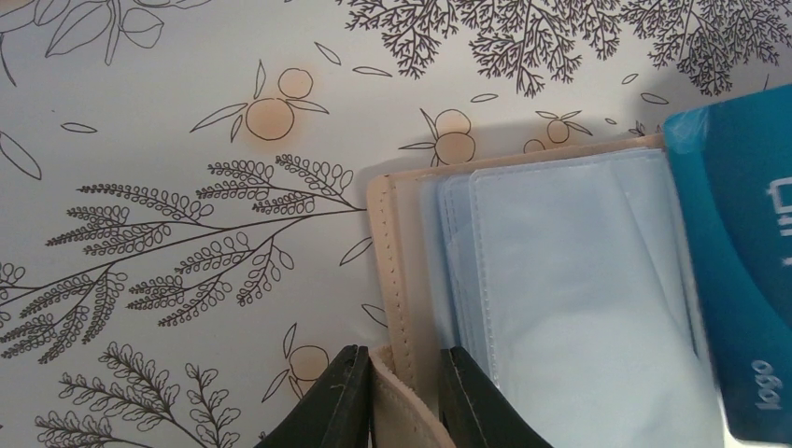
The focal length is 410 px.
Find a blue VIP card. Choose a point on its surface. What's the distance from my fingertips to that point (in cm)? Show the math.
Where the fingertips would meet: pixel (405, 369), depth ≈ 9.5 cm
Blue VIP card: pixel (727, 137), depth ≈ 9.2 cm
Ahead = object depth - fingertip depth = 9.2 - 9.5 = -0.3 cm
Right of the fingertips ≈ 7.4 cm
Down from the fingertips ≈ -5.4 cm
Total distance = √(ahead² + right² + down²) = √((-0.3)² + 7.4² + (-5.4)²) = 9.2 cm
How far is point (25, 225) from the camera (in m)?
0.089
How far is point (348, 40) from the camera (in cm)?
10.3
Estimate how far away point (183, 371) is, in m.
0.094
